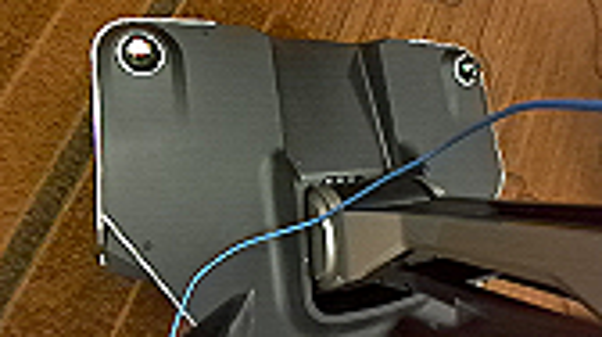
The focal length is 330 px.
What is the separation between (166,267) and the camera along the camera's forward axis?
0.371 m

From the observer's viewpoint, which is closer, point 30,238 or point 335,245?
point 335,245

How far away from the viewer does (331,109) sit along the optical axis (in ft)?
1.718

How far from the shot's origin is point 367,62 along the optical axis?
0.565 meters

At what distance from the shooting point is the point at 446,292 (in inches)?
10.09

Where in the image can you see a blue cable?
[270, 234]

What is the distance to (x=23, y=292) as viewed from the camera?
552mm

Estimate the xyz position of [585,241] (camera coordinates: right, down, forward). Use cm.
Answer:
(14.4, 3.7, 16.4)

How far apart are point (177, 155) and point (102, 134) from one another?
8.5 centimetres

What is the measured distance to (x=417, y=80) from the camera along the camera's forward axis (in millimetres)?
563

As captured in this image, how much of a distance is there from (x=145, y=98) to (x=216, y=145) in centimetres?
10.1

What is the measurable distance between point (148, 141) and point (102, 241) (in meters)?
0.125

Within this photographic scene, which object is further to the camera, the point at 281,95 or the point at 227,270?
the point at 281,95

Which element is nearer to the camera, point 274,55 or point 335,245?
point 335,245

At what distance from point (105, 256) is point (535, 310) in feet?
1.339

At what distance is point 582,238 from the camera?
0.544 feet

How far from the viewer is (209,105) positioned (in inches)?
16.66

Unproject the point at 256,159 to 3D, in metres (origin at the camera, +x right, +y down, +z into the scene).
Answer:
(-0.059, -0.012, 0.428)
